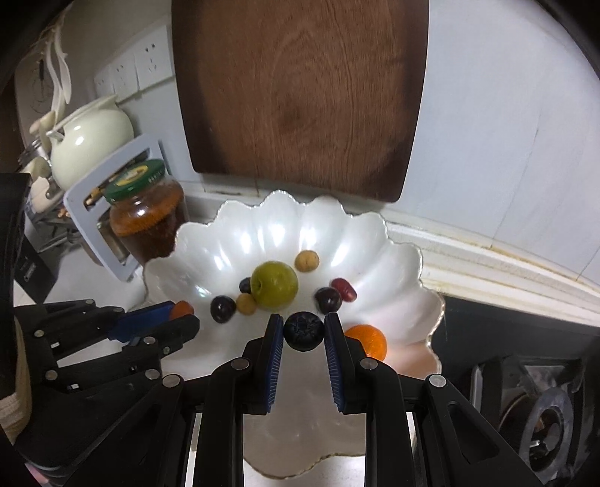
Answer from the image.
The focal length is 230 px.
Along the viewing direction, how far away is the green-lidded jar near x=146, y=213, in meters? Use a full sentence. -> The depth of the green-lidded jar near x=146, y=213 is 0.203 meters.
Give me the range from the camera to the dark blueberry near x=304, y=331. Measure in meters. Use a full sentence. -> The z-distance from the camera to the dark blueberry near x=304, y=331 is 0.115 meters.
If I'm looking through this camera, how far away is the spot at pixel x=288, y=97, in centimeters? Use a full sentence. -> The camera sees the spot at pixel x=288, y=97 at a depth of 18.0 centimeters.
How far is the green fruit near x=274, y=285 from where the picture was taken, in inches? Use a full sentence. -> The range from the camera to the green fruit near x=274, y=285 is 8.5 inches.
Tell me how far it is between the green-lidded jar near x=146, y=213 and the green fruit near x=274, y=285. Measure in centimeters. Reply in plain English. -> Straight-line distance, the green-lidded jar near x=146, y=213 to the green fruit near x=274, y=285: 15.9 centimeters.
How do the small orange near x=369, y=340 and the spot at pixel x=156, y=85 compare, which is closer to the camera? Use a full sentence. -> Looking at the small orange near x=369, y=340 and the spot at pixel x=156, y=85, what sits nearer the lens is the small orange near x=369, y=340.
